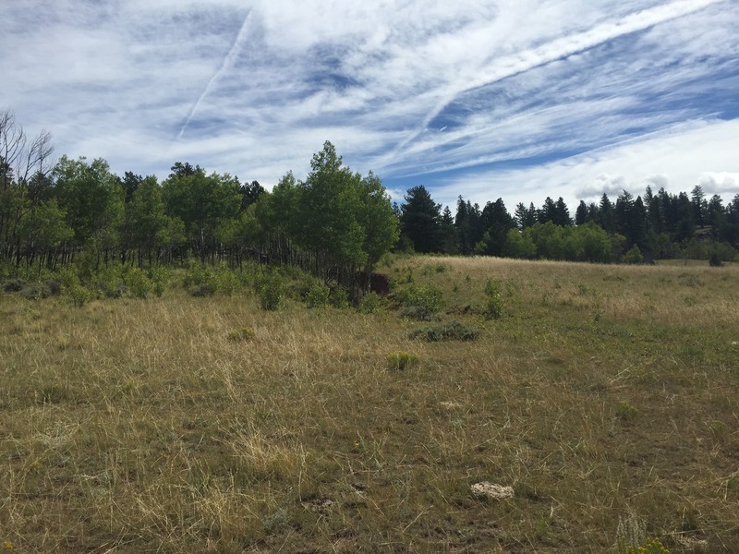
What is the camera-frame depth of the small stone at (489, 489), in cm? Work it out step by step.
Opposite edges: (470, 486), (514, 495)
Actual span across the line of sight ≈ 37.8 cm
Apparent span = √((514 − 470)² + (495 − 486)²) = 45 px
Focal length ≈ 460 px
Distance = focal length × actual span / apparent span = 460 × 37.8 / 45 = 386.4 cm
